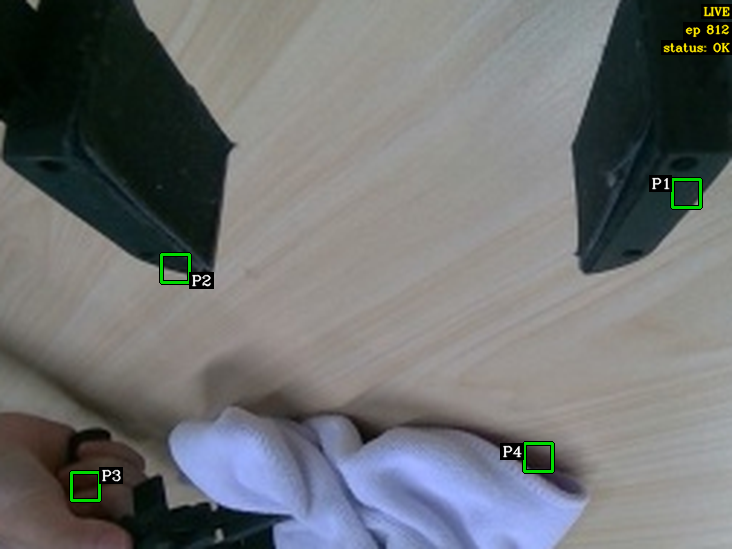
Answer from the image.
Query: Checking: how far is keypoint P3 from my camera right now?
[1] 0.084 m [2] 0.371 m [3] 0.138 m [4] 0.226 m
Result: [2] 0.371 m
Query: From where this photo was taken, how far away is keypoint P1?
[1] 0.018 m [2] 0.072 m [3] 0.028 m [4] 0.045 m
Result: [2] 0.072 m
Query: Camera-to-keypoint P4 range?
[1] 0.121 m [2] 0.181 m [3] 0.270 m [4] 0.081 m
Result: [3] 0.270 m
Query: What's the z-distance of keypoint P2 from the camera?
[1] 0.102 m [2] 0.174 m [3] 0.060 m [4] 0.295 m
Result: [1] 0.102 m
